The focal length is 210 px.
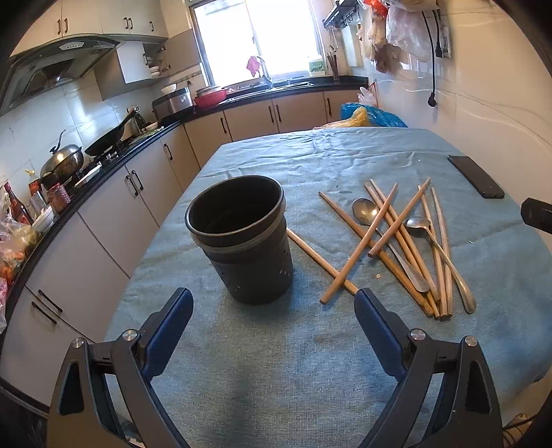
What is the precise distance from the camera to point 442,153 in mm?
375

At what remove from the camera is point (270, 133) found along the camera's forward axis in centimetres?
147.4

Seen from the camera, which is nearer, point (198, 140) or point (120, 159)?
point (120, 159)

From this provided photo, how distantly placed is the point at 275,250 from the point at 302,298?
66 mm

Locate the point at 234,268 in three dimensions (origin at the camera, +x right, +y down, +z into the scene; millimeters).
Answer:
(-31, 30, 163)

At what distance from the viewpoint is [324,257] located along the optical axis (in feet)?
0.761

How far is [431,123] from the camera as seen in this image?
1.954 feet

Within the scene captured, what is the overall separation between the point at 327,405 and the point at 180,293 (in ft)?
0.443

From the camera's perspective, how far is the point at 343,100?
124.2 centimetres

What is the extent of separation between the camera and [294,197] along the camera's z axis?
1.082ft

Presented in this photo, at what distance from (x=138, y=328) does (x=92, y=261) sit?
756 mm

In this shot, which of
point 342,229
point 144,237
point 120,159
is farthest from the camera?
point 144,237

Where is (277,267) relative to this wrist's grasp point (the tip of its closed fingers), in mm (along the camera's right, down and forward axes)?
(4, -3, 51)

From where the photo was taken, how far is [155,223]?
1115 mm

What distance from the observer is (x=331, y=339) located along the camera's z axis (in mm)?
161

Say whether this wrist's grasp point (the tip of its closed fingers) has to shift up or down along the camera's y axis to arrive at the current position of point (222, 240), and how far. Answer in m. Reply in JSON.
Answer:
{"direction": "up", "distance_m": 0.028}

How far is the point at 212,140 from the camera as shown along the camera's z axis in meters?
1.525

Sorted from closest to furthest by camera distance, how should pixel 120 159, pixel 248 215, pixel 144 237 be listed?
pixel 248 215, pixel 120 159, pixel 144 237

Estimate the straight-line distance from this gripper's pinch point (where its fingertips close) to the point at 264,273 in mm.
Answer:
45

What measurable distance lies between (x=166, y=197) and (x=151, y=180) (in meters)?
0.182

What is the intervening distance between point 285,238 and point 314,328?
8.5 centimetres

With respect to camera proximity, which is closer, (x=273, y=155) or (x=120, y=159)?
(x=273, y=155)

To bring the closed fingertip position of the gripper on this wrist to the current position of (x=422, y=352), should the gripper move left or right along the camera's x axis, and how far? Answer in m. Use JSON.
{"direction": "right", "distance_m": 0.054}

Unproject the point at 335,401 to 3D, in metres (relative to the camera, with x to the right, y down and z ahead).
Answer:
(0.047, 0.130, 0.117)

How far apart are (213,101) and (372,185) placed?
1.726 m

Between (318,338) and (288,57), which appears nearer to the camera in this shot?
(318,338)

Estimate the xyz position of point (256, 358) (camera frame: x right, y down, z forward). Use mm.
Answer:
(-15, 111, 159)
